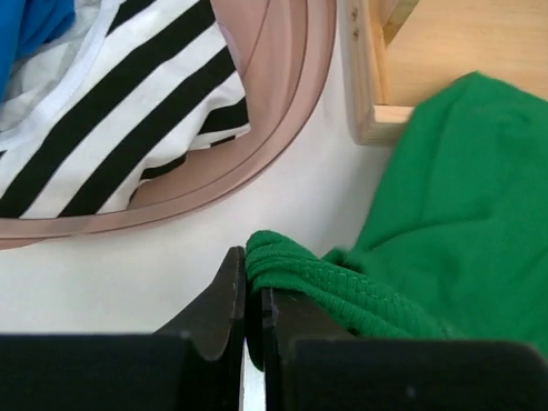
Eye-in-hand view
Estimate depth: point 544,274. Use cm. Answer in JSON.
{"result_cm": 37.7}
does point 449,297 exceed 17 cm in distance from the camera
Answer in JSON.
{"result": true}
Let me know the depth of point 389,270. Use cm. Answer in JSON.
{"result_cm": 33.0}
